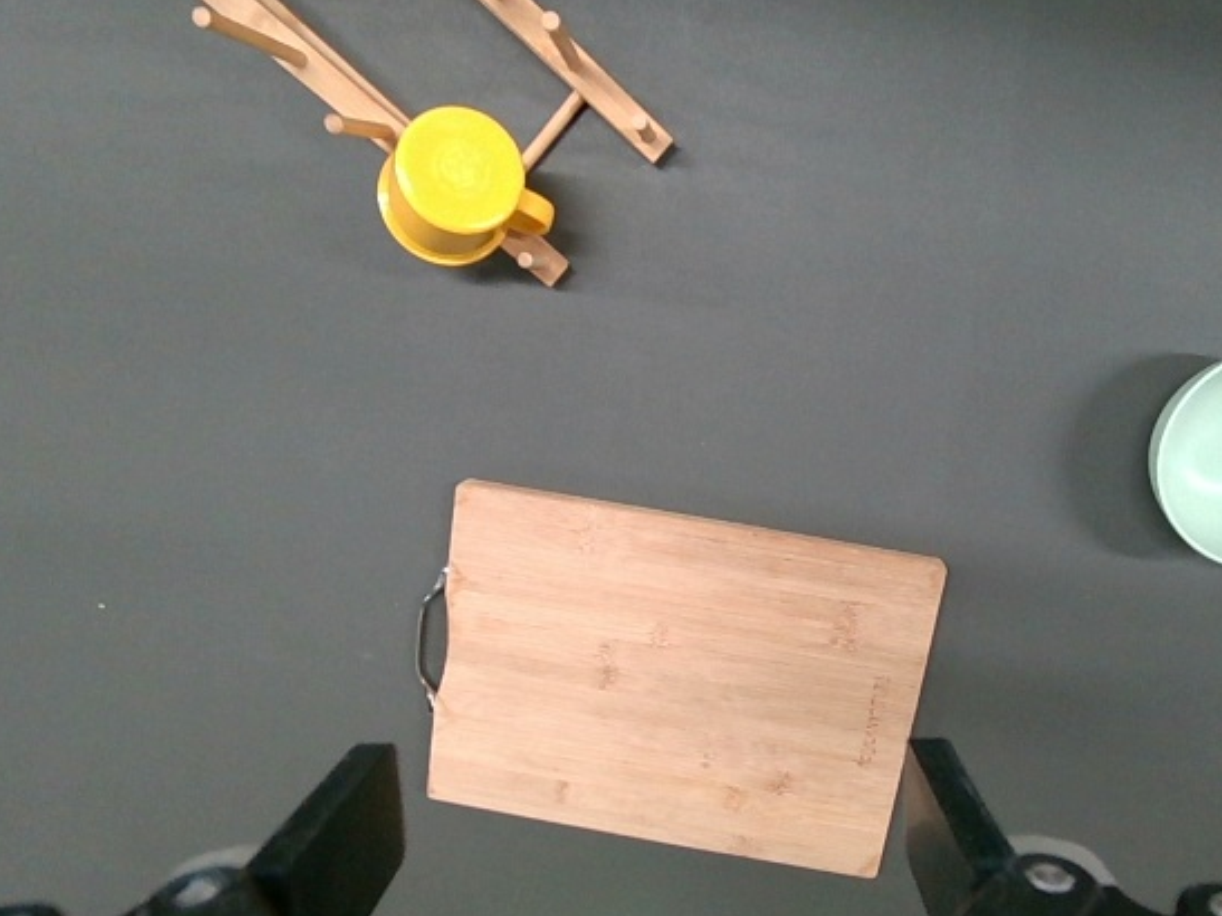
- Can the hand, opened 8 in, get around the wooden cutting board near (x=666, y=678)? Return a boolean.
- False
